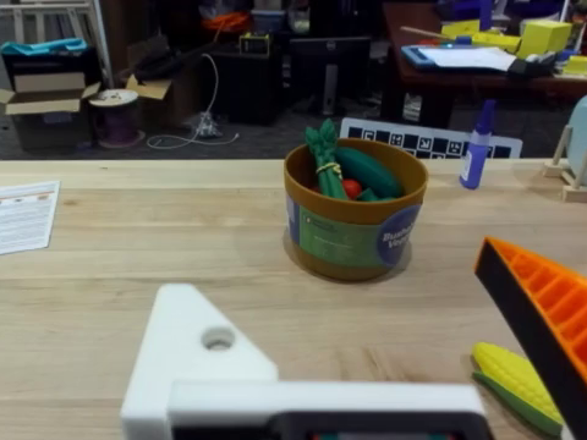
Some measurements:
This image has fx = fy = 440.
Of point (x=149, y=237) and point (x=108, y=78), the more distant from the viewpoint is point (x=108, y=78).
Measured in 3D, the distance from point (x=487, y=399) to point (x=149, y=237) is 37.2 cm.
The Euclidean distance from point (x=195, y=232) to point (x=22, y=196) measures 26.5 cm.
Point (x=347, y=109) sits 335.0 cm from the camera.
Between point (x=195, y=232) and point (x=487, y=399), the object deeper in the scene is point (x=195, y=232).
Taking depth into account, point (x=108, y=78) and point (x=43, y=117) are 51.6 cm apart.
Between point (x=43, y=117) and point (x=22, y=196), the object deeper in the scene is point (x=43, y=117).
